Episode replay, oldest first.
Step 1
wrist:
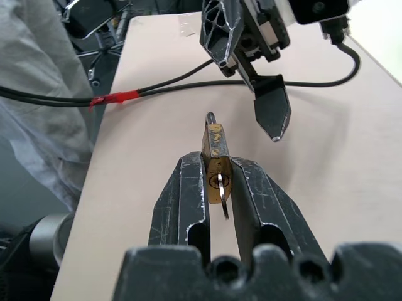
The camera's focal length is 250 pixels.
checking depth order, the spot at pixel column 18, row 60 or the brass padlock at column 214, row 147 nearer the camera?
the brass padlock at column 214, row 147
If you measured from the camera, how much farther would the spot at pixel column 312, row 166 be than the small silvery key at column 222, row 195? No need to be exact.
0.15 m
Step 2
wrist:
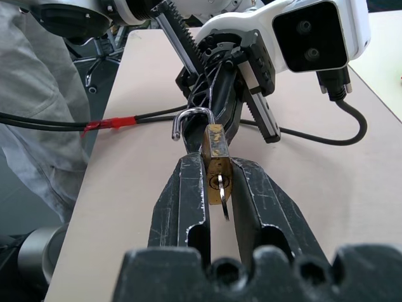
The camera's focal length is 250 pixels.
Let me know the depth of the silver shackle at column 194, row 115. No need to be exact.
0.14 m
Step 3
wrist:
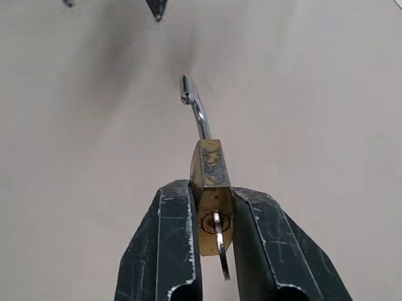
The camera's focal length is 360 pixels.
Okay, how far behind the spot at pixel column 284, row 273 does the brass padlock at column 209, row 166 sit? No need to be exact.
0.04 m
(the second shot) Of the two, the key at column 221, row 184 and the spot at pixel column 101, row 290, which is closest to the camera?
the key at column 221, row 184
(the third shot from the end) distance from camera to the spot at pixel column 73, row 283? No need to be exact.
0.18 m
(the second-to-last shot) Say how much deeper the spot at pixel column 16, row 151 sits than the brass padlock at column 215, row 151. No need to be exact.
0.52 m
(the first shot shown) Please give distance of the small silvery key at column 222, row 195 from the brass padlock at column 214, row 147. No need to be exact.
0.02 m
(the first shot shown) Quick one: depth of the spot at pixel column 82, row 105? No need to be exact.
0.30 m
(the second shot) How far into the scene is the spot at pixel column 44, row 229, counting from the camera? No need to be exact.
0.32 m
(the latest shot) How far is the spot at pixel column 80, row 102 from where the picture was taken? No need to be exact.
0.23 m
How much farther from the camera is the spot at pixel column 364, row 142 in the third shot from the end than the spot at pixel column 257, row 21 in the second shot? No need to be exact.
0.09 m
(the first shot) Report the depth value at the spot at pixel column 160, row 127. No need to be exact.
0.29 m
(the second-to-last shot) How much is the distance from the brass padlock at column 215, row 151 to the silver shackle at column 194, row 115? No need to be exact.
0.05 m
